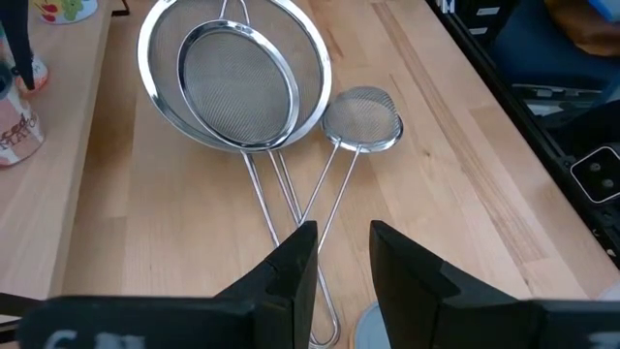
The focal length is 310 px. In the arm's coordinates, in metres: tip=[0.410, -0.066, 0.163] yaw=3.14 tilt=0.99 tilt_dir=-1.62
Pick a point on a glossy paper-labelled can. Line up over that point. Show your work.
Glossy paper-labelled can: at (20, 122)
Spot straight below the gripper: (312, 328)
Gap right in the image ≈ -0.225 m
Gap up in the image ≈ 0.122 m
Image right, in the arm's axes = (cos(yaw), sin(yaw)) = (cos(3.14), sin(3.14)) = (-1.000, 0.002)
Image up, in the arm's axes = (-sin(yaw), cos(yaw)) = (-0.002, -1.000)
Move = gap right × image right + gap up × image up = -0.225 × (-1.000, 0.002) + 0.122 × (-0.002, -1.000) = (0.225, -0.122) m
New position = tip + move = (0.410, -0.066) + (0.225, -0.122) = (0.635, -0.188) m
Length of the move = √(0.225² + (-0.122)²) = 0.256 m
Already lined up (within 0.02 m)? 0.256 ≥ 0.02, so no
